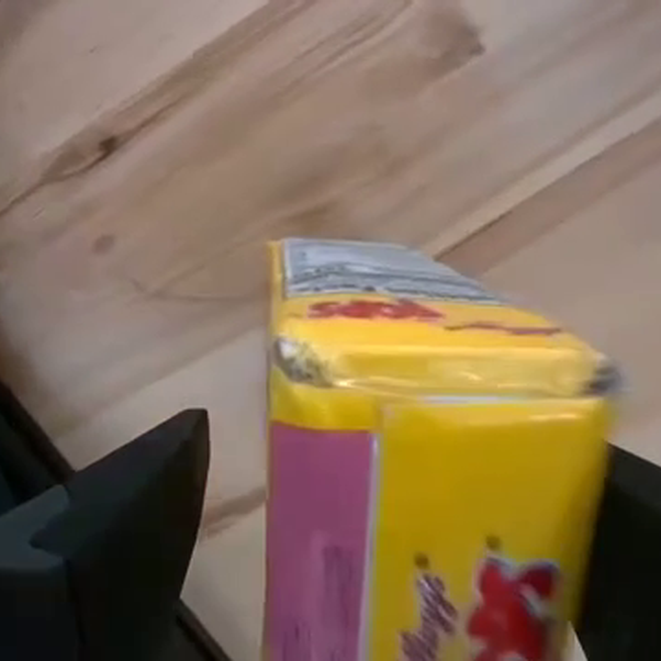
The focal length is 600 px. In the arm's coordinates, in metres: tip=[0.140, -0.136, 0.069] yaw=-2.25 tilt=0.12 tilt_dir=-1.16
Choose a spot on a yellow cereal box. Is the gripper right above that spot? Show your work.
Yellow cereal box: pixel (430, 467)
Going straight down, the gripper lands at: (369, 439)
Error right in the picture ≈ 0.001 m
Error up in the picture ≈ 0.015 m, after correcting for the viewing angle (in raw pixels, the point is below the landing spot)
Picture right, in the arm's axes = (cos(yaw), sin(yaw)) = (cos(-2.25), sin(-2.25)) = (-0.628, -0.778)
Picture up, in the arm's axes = (-sin(yaw), cos(yaw)) = (0.778, -0.628)
Move = error right × picture right + error up × picture up = 0.001 × (-0.628, -0.778) + 0.015 × (0.778, -0.628) = (0.011, -0.010) m
Goal = tip + move = (0.140, -0.136) + (0.011, -0.010) = (0.151, -0.146) m
Distance to move = √(0.011² + (-0.010)²) = 0.015 m
Lined up (within 0.02 m)? 0.015 < 0.02, so yes
